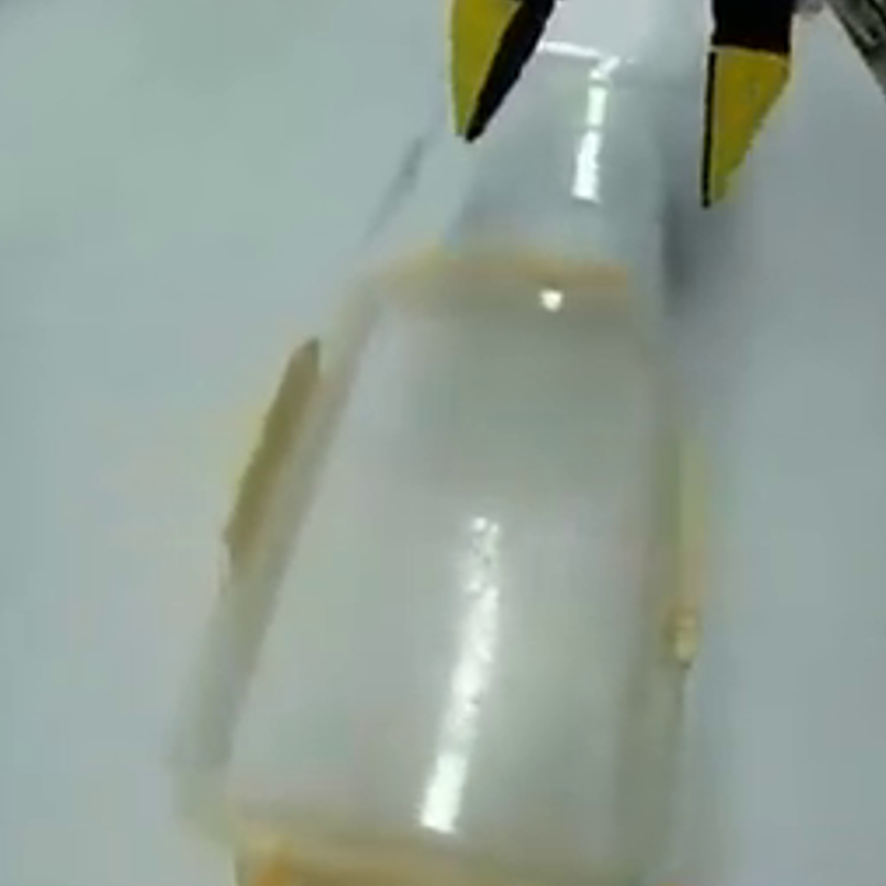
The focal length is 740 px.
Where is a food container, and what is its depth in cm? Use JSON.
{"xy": [432, 723], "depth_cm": 16.5}
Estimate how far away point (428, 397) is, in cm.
20.9
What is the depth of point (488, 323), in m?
0.225
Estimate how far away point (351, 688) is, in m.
0.168
